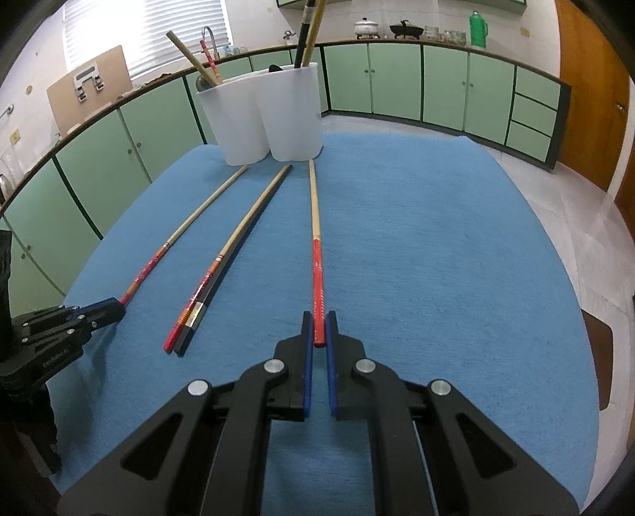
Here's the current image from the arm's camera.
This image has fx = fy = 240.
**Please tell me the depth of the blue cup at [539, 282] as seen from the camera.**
This photo doesn't show any blue cup.

**What's the distance between the spot at [516, 330] and the plain red-ended chopstick at [316, 254]?**
15.3 cm

